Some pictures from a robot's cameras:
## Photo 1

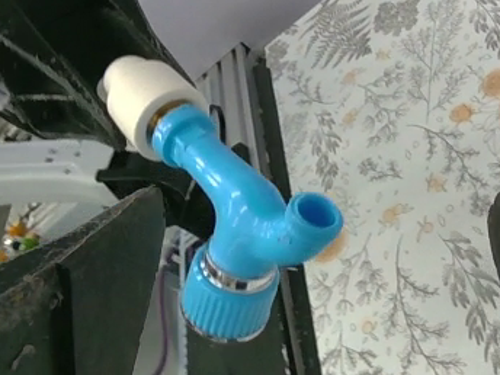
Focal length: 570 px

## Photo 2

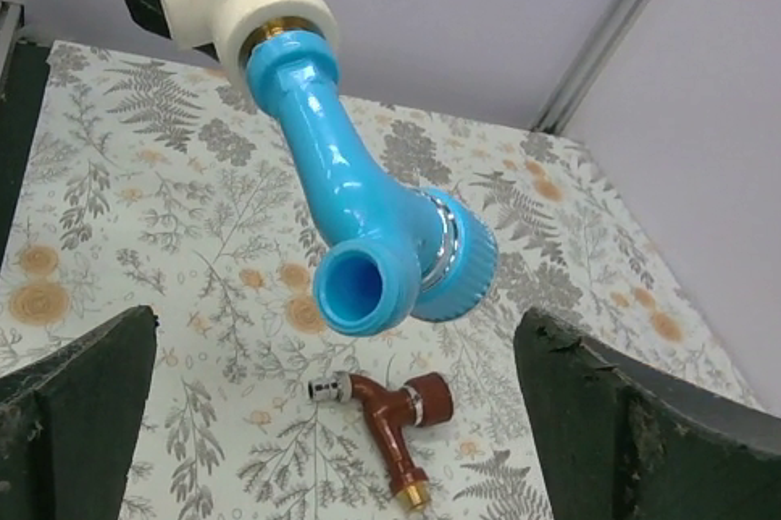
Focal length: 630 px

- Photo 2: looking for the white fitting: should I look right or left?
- Left.
